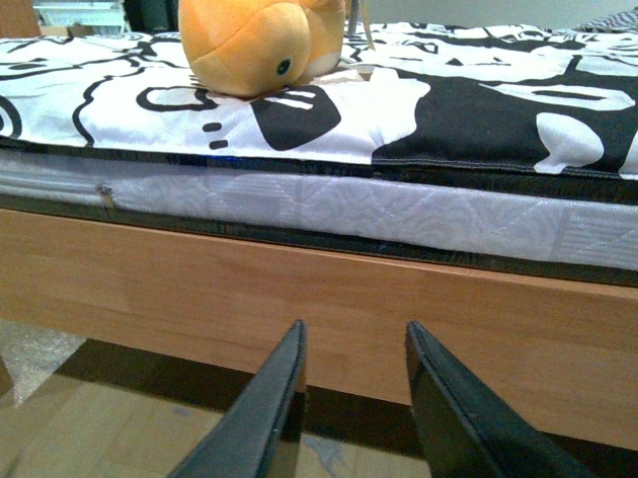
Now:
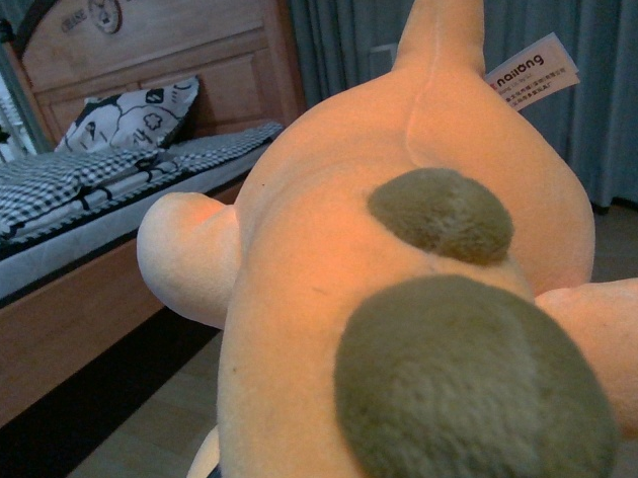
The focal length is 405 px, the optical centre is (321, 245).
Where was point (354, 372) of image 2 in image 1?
moved
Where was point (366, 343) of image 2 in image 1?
moved
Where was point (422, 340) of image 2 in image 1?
moved
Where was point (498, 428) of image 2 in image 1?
moved
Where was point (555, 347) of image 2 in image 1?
on the gripper
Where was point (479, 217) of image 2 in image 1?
moved
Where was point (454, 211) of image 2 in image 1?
moved
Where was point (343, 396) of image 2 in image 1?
moved
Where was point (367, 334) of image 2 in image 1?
moved
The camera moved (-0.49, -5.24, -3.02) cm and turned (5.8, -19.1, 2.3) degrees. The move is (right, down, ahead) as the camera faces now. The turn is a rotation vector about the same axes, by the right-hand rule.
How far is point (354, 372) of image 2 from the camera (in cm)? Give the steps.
Match in image 1: it moved, so can't triangulate
Depth by eye ≈ 5.8 cm
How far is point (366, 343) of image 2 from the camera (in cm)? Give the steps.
Match in image 1: it moved, so can't triangulate
Depth by eye ≈ 5.8 cm
